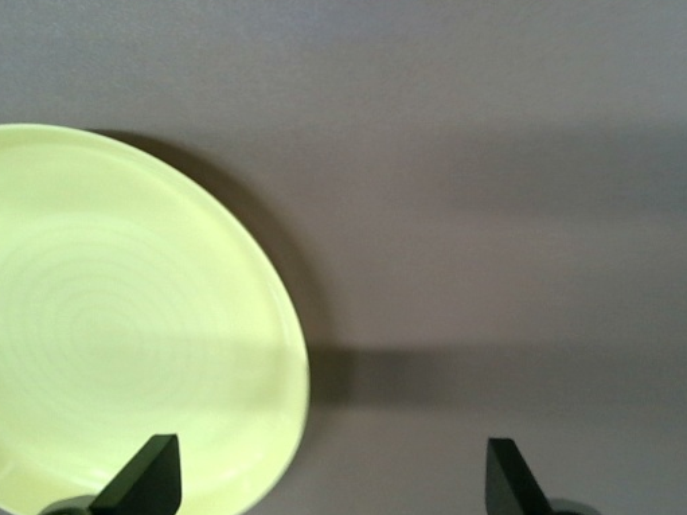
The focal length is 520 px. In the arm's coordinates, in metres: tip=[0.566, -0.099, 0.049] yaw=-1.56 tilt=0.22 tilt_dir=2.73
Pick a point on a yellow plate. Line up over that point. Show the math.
Yellow plate: at (114, 312)
Where the gripper would land: (357, 363)
Offset right in the picture ≈ -0.100 m
Offset up in the picture ≈ 0.023 m
Picture right, in the arm's axes = (cos(yaw), sin(yaw)) = (cos(-1.56), sin(-1.56)) = (0.011, -1.000)
Picture up, in the arm's axes = (-sin(yaw), cos(yaw)) = (1.000, 0.011)
Move = offset right × picture right + offset up × picture up = -0.100 × (0.011, -1.000) + 0.023 × (1.000, 0.011) = (0.022, 0.100) m
Goal = tip + move = (0.566, -0.099) + (0.022, 0.100) = (0.588, 0.001) m
Distance to move = √(0.022² + 0.100²) = 0.102 m
Lined up already (within 0.02 m)? 0.102 ≥ 0.02, so no
